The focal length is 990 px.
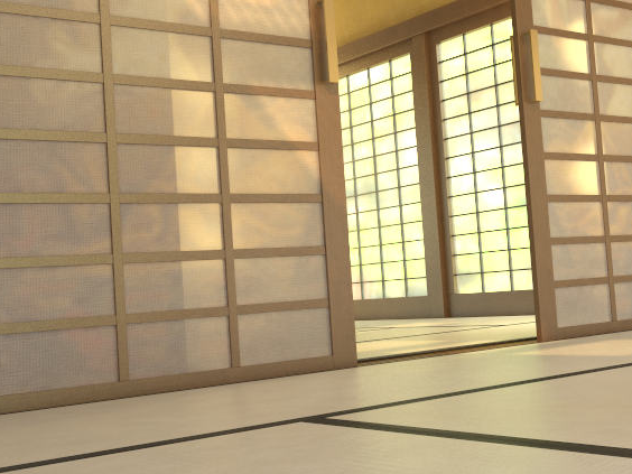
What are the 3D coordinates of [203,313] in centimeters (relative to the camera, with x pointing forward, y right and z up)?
(315, -35, -24)

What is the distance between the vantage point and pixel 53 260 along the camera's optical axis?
291 cm

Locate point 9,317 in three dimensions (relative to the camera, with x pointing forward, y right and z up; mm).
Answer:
(2831, -840, -222)

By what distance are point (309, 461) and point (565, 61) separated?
308 cm

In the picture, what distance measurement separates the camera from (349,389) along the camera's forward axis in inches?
105

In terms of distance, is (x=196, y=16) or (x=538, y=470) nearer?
(x=538, y=470)

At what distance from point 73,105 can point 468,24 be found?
15.9ft

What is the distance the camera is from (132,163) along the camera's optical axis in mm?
3070

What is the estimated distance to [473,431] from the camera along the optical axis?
1.73 m

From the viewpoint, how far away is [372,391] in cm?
255

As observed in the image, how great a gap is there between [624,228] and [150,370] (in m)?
2.33

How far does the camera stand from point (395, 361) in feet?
11.6

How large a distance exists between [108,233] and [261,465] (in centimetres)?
157

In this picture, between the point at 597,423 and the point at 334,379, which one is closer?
the point at 597,423

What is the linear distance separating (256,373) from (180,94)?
0.92m

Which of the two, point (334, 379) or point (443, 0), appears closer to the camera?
point (334, 379)

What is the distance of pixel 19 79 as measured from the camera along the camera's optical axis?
9.51 feet

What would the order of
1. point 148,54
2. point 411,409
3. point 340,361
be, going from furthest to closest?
point 340,361
point 148,54
point 411,409

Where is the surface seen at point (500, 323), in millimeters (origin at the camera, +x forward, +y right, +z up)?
(5891, 1104, -518)

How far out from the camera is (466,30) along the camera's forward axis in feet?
24.1

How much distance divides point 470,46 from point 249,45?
4323 mm

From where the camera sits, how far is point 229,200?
3.24m

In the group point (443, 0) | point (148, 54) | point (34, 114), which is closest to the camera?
point (34, 114)
